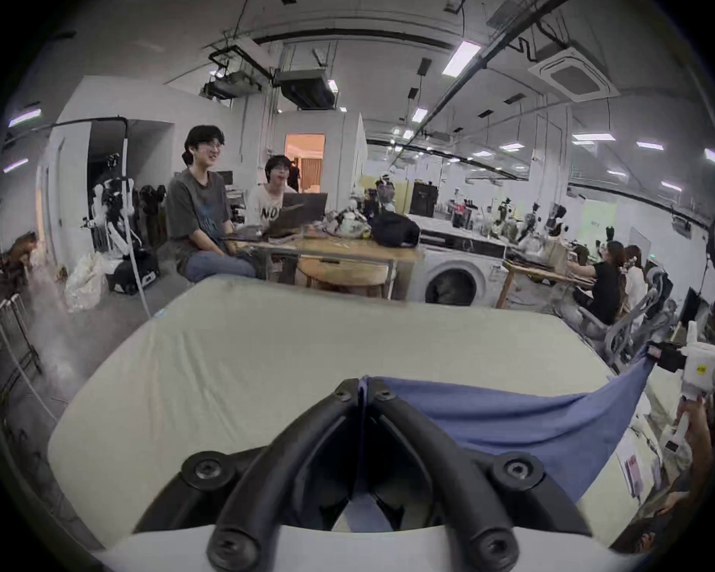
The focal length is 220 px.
The spot at (411, 304) and the table located at (269, 367): which one is nearer to the camera? The table located at (269, 367)
How far are the table located at (269, 367) and the spot at (417, 135) from each other? No need to be exact. Around 852 centimetres
the depth at the spot at (417, 135)? No need to be exact. Around 645 centimetres
Does the gap between the lens and the spot at (252, 360) exceed 100 centimetres? Return a boolean. False
I'd like to know which is nearer the camera: the spot at (336, 379) or the spot at (479, 269). The spot at (336, 379)
How far is the spot at (208, 339) away from the spot at (479, 269)? No need to be exact. Around 137 centimetres
